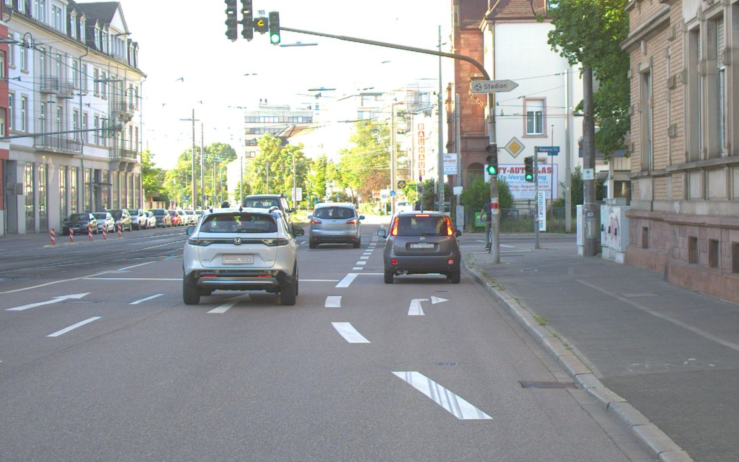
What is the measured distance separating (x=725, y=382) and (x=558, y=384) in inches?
57.0

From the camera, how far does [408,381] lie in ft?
41.1

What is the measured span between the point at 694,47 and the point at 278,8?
14.6 m

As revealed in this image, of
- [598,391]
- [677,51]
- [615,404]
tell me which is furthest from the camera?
[677,51]

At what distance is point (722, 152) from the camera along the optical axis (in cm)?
2250

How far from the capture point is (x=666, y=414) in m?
10.2

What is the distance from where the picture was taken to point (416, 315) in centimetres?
2016

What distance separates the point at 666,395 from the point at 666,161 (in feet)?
65.4

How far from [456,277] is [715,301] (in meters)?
10.8

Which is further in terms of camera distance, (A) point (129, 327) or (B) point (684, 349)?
(A) point (129, 327)

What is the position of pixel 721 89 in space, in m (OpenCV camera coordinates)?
(5.50, -2.19, 22.43)

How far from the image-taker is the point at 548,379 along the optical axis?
12.7 meters

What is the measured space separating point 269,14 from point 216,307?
54.4ft

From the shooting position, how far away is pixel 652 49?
106ft

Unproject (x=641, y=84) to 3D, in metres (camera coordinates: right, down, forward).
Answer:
(7.06, -3.78, 37.28)

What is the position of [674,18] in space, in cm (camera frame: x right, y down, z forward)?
(602, -417, 2826)

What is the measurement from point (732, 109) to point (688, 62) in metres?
2.87

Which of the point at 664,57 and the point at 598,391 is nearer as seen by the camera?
the point at 598,391

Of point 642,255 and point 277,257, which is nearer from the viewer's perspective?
point 277,257

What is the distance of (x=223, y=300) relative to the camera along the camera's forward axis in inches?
902

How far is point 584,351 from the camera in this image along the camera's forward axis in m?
14.5

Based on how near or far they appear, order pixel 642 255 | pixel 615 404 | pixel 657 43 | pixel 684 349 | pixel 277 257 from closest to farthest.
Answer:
pixel 615 404
pixel 684 349
pixel 277 257
pixel 657 43
pixel 642 255

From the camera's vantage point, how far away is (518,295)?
76.4 feet
